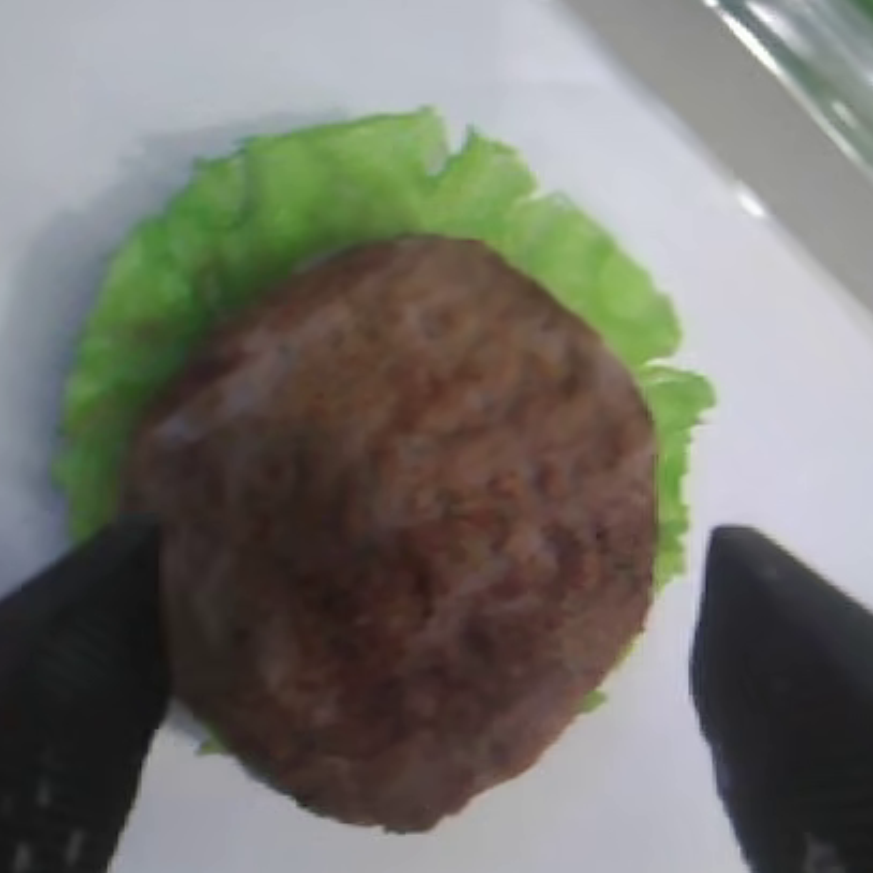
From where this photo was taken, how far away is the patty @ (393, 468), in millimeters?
~159 mm
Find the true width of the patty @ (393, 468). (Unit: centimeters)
~8.8 cm
